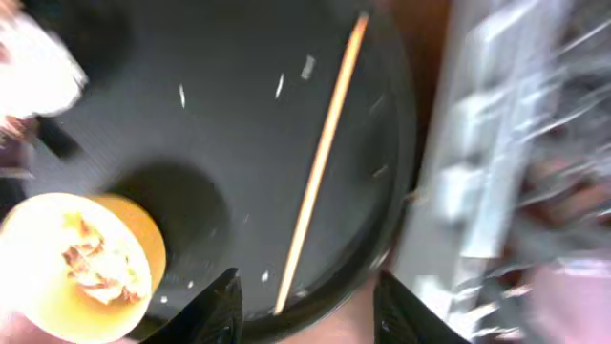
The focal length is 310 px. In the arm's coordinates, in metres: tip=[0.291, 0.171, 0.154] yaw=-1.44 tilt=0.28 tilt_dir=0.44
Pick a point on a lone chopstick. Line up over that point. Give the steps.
Lone chopstick: at (320, 163)
Going straight down, the gripper lands at: (321, 180)
Offset right in the picture ≈ -0.001 m
Offset up in the picture ≈ 0.014 m
Picture right, in the arm's axes = (cos(yaw), sin(yaw)) = (cos(-1.44), sin(-1.44)) = (0.130, -0.991)
Picture up, in the arm's axes = (-sin(yaw), cos(yaw)) = (0.991, 0.130)
Move = offset right * picture right + offset up * picture up = -0.001 * (0.130, -0.991) + 0.014 * (0.991, 0.130) = (0.014, 0.003) m
Target = tip + move = (0.291, 0.171) + (0.014, 0.003) = (0.305, 0.174) m
Distance to move = sqrt(0.014^2 + 0.003^2) = 0.014 m
Lined up already (within 0.02 m)? 0.014 < 0.02, so yes
